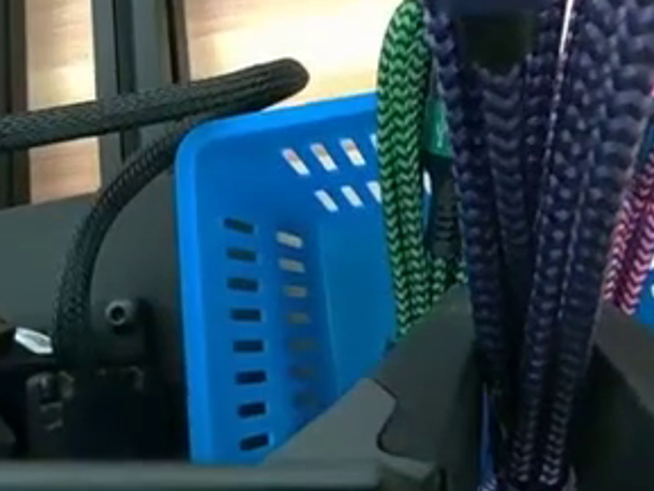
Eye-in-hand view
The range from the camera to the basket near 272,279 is 201 mm.
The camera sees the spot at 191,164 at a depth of 177 mm.
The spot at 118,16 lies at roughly 241 mm from the camera.
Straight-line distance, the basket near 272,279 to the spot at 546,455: 121 mm.
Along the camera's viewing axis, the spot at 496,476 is 93 mm out.
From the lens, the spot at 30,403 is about 160 mm away.
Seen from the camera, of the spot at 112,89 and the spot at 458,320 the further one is the spot at 112,89.
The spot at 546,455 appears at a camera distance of 87 mm.
